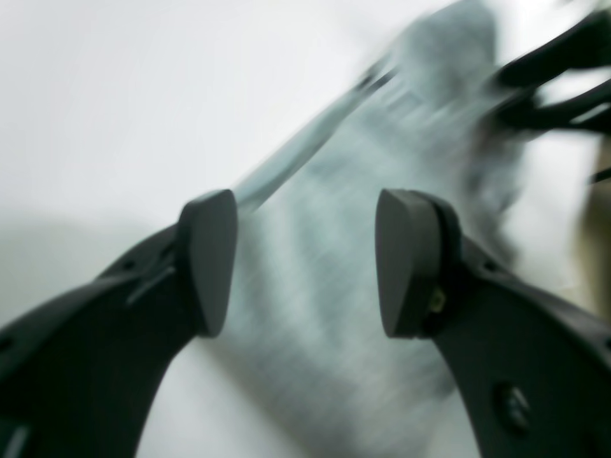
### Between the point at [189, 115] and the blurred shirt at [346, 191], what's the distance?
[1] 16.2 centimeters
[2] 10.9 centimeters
[2] 10.9 centimeters

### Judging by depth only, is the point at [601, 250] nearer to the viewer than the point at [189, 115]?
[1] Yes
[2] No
[2] No

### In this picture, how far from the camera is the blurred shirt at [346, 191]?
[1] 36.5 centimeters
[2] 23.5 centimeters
[2] 23.5 centimeters

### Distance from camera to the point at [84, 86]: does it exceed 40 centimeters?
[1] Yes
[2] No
[2] No

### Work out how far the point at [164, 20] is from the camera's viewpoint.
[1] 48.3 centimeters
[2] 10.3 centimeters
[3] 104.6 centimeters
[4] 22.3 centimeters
[4] 22.3 centimeters

